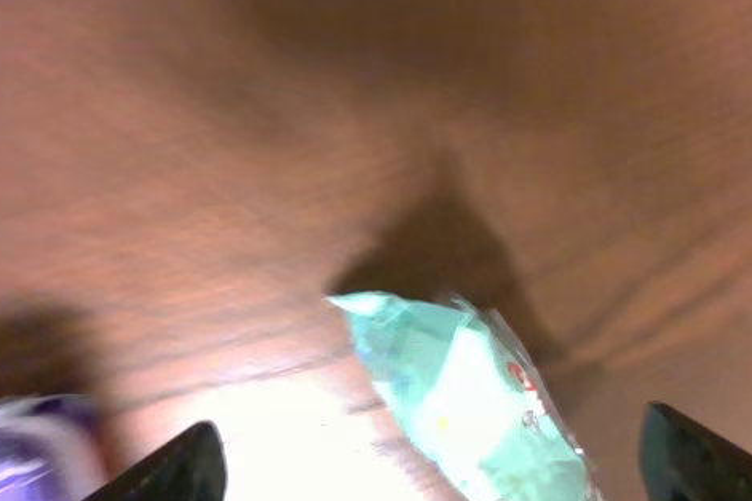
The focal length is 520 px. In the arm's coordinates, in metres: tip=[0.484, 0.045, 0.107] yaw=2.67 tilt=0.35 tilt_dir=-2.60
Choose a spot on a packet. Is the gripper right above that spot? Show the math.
Packet: pixel (471, 429)
Where the gripper would land: (369, 329)
Offset right in the picture ≈ 0.027 m
Offset up in the picture ≈ -0.021 m
Picture right, in the arm's axes = (cos(yaw), sin(yaw)) = (cos(2.67), sin(2.67)) = (-0.891, 0.454)
Picture up, in the arm's axes = (-sin(yaw), cos(yaw)) = (-0.454, -0.891)
Move = offset right * picture right + offset up * picture up = 0.027 * (-0.891, 0.454) + (-0.021) * (-0.454, -0.891) = (-0.015, 0.031) m
Target = tip + move = (0.484, 0.045) + (-0.015, 0.031) = (0.469, 0.076) m
Length of the move = sqrt((-0.015)^2 + 0.031^2) = 0.034 m
Lined up (within 0.02 m)? 0.034 >= 0.02, so no
